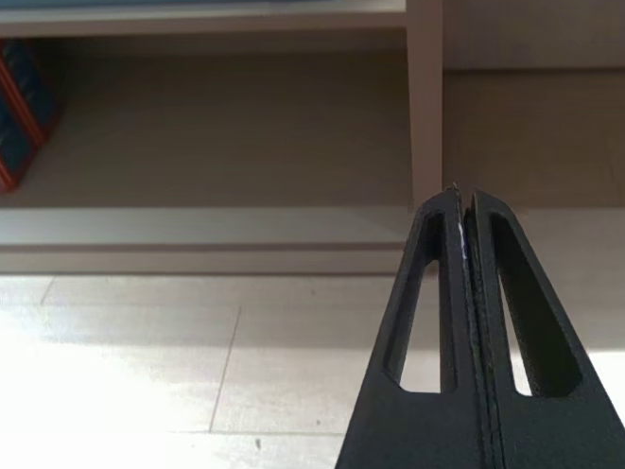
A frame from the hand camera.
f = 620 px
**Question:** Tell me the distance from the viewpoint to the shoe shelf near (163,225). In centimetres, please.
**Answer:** About 95.7 cm from the camera.

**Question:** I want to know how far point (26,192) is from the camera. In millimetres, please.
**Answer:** 1048 mm, roughly.

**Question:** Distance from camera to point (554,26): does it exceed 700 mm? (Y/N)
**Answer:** Y

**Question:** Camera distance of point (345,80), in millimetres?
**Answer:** 1122 mm, roughly.

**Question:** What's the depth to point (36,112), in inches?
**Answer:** Somewhere near 43.6 in.

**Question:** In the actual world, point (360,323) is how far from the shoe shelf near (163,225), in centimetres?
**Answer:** It's about 33.1 cm.

